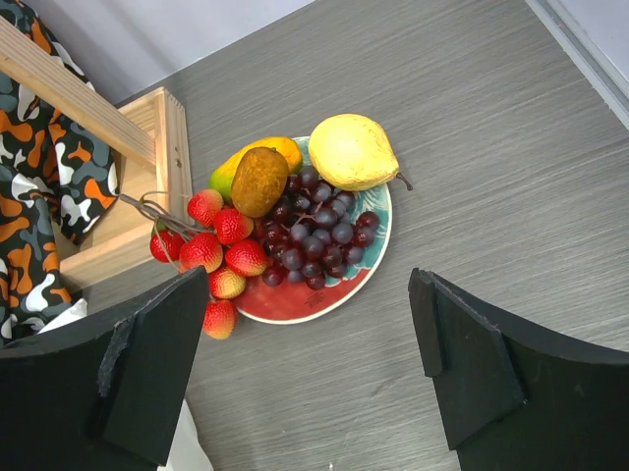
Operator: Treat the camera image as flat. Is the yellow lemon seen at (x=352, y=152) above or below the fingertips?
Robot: The yellow lemon seen at (x=352, y=152) appears above the fingertips in the camera image.
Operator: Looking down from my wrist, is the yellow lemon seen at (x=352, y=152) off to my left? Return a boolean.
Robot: False
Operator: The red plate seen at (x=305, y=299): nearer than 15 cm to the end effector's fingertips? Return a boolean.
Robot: False
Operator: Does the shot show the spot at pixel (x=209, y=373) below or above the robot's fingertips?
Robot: The spot at pixel (x=209, y=373) appears below the robot's fingertips in the shot.
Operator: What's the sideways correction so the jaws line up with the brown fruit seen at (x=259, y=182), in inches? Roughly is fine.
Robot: 2 in to the left.
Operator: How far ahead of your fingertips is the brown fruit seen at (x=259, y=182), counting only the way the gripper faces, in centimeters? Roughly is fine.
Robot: 18 cm from the fingertips.
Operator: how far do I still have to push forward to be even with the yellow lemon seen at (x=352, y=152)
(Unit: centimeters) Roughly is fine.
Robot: I'd say 19 cm.
